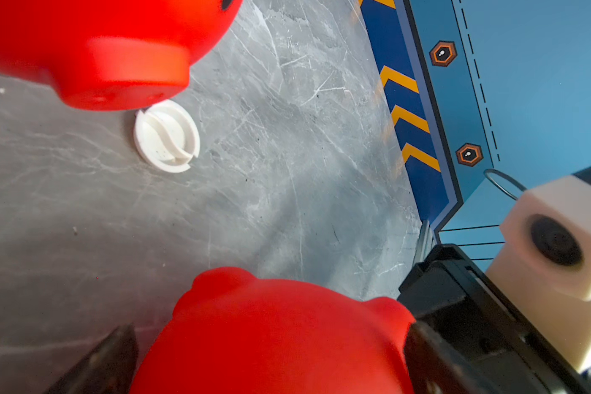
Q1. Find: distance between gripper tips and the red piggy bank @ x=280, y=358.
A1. around 23 mm

